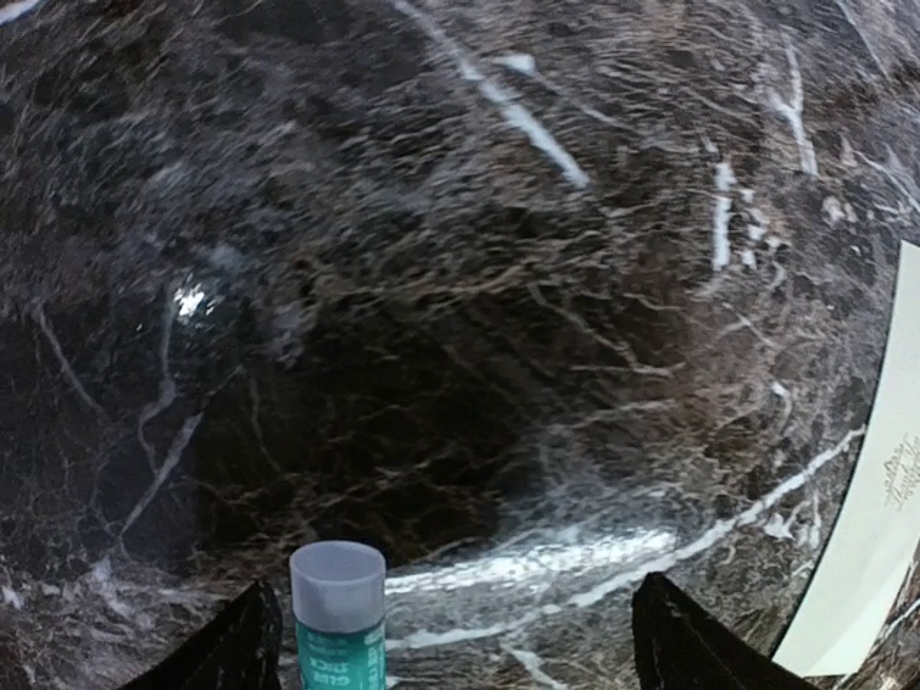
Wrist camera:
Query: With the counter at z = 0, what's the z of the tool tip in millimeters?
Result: The fingertips are 35 mm off the counter.
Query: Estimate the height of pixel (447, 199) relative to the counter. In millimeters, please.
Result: Relative to the counter, the height of pixel (447, 199) is 0 mm.
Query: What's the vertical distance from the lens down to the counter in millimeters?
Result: The lens's height over the counter is 123 mm.
